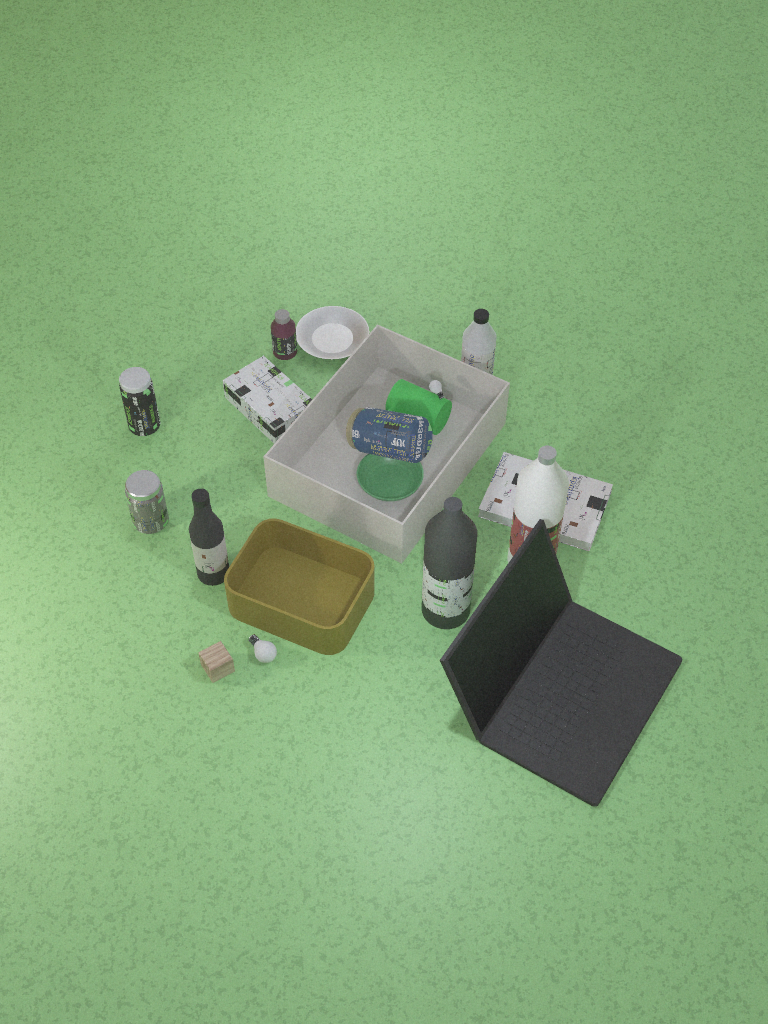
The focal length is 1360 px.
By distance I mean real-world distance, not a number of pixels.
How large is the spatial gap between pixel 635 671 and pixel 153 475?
3.059ft

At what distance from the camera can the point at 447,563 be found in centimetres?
226.9

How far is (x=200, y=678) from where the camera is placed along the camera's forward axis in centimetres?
237.1

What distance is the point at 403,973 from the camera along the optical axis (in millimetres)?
2063

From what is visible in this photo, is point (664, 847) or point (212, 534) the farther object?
point (212, 534)

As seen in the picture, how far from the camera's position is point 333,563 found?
249.6cm

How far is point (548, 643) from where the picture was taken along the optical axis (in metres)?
2.40

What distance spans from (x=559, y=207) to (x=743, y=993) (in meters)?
1.78

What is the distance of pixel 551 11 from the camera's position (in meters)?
3.58

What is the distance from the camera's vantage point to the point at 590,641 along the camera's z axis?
7.881 ft

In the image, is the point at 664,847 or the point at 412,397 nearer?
the point at 664,847

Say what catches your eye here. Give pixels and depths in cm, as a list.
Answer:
- box (266, 397): 269.4 cm
- jar (389, 434): 253.3 cm

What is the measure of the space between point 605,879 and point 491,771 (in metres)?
0.25

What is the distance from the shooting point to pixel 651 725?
231.7cm

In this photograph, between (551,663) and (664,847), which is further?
(551,663)

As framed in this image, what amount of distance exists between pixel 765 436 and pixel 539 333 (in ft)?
1.69

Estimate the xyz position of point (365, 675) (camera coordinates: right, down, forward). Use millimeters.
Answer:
(-32, 285, 2375)

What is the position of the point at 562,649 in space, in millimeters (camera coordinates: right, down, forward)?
(313, 241, 2393)
